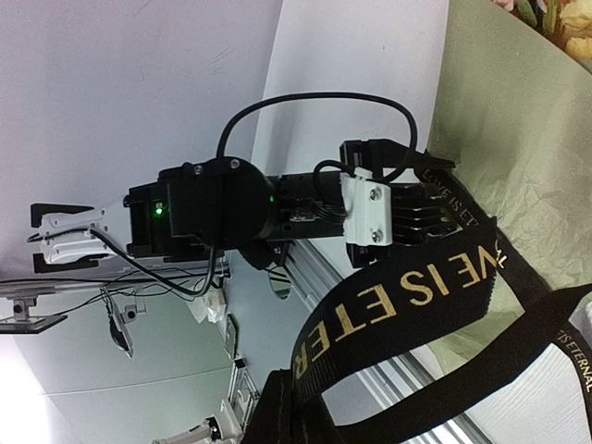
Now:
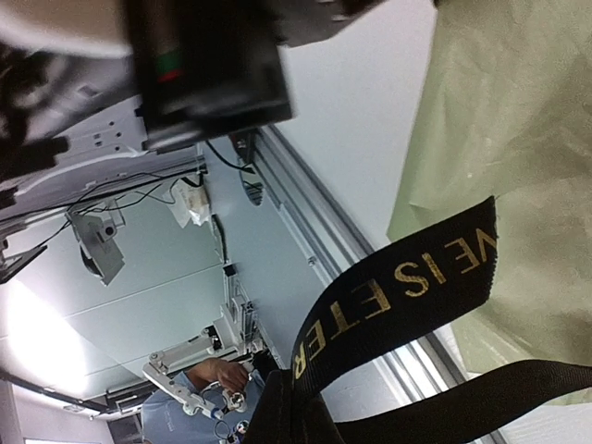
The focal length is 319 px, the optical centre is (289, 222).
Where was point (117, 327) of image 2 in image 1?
[101, 416]
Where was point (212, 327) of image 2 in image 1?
[212, 419]
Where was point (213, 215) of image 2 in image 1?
[228, 315]
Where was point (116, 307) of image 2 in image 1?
[105, 395]
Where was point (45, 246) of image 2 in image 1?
[66, 316]
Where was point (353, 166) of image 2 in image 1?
hidden
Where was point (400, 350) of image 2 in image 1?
[400, 386]
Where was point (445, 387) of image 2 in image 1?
hidden
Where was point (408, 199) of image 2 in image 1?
hidden
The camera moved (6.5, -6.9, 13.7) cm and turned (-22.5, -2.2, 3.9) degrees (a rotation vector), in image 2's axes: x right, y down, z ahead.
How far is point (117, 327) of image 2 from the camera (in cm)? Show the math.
Same point in image 1: (101, 416)
Lens distortion: too large to triangulate
Estimated depth ≈ 188.6 cm
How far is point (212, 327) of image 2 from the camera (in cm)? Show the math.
Same point in image 1: (212, 419)
Lens distortion: too large to triangulate
Estimated depth ≈ 101.0 cm
